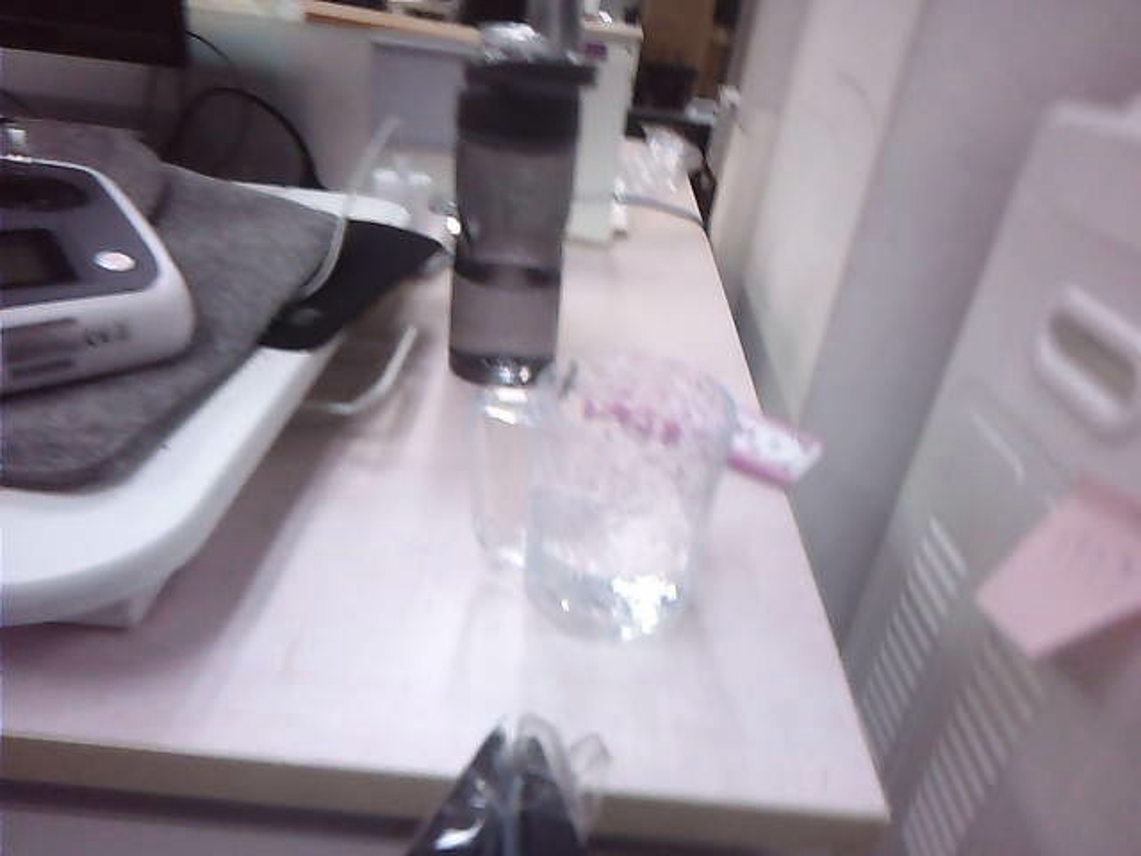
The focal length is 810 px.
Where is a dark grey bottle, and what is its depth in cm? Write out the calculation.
Position in the image: (517, 120)
Opposite edges: (457, 198), (568, 213)
Span in pixels = sqrt((568 - 457)**2 + (213 - 198)**2) = 112 px
Real span ~ 6.5 cm
Depth = focal length * real span / span in pixels = 810 * 6.5 / 112 = 47.0 cm
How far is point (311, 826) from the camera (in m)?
0.278
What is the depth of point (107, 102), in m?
0.693
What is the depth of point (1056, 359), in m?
0.381
